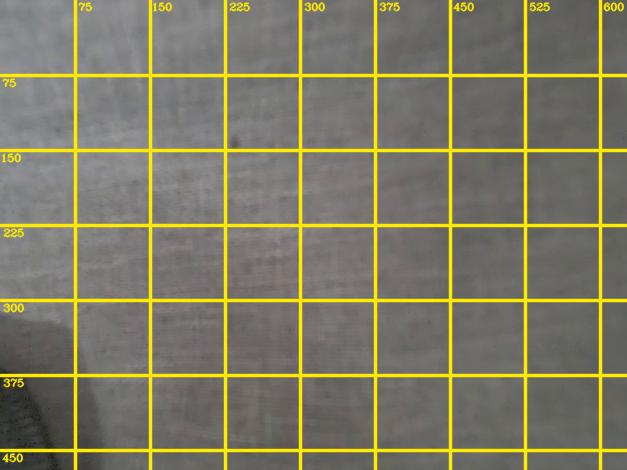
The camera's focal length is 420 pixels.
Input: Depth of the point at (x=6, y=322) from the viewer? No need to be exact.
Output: Maybe 0.06 m.
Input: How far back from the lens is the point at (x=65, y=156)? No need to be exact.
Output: Its depth is about 0.05 m.
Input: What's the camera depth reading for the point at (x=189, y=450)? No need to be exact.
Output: Depth: 0.08 m.
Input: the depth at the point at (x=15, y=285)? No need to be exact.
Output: Its depth is about 0.06 m.
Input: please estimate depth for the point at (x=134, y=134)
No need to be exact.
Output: The depth is 0.05 m.
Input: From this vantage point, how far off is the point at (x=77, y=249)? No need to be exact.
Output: I'd say 0.06 m.
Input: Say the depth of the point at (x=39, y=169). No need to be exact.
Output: That's 0.05 m.
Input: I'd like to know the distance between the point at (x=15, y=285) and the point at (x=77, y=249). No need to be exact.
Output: Close to 0.01 m.
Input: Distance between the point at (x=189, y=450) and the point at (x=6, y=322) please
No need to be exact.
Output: They're about 0.04 m apart.
